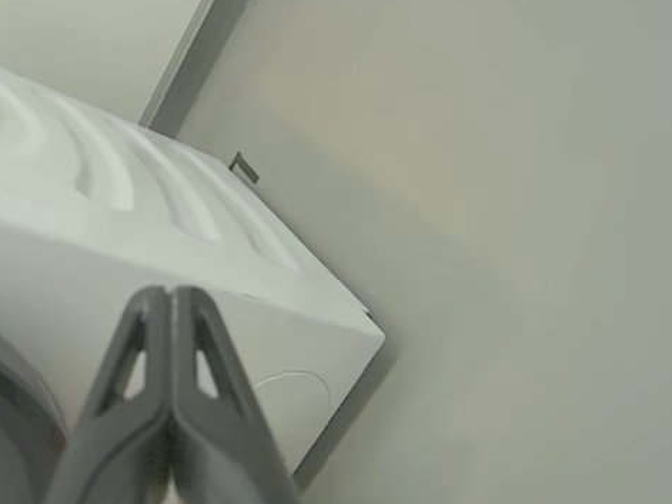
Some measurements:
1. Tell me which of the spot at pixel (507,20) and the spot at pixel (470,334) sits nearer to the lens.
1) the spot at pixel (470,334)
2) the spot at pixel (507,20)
1)
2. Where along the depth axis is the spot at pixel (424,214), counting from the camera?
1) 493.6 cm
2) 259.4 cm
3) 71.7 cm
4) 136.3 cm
3)
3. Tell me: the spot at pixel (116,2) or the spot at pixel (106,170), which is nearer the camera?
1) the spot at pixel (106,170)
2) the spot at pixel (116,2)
1)
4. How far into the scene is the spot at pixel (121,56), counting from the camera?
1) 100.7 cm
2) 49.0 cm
1)
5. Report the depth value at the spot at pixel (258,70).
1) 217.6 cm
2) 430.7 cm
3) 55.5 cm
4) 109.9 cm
4)
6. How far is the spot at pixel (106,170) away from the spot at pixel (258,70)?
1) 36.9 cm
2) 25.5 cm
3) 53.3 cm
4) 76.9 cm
3)
